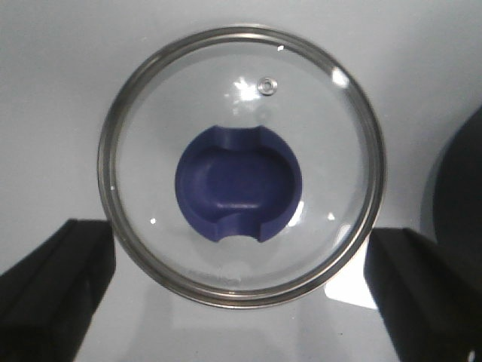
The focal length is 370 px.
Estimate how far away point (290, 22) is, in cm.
22.4
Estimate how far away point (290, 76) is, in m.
0.23
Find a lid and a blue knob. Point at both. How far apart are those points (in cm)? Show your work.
Lid: pixel (241, 165), depth ≈ 18.6 cm
Blue knob: pixel (240, 182), depth ≈ 18.6 cm
Difference in the image plane ≈ 0.9 cm
Depth difference = 18.6 - 18.6 = 0.0 cm
Distance = √(difference in the image plane² + depth difference²) = √(0.9² + 0.0²) = 0.9 cm
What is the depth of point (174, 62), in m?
0.23
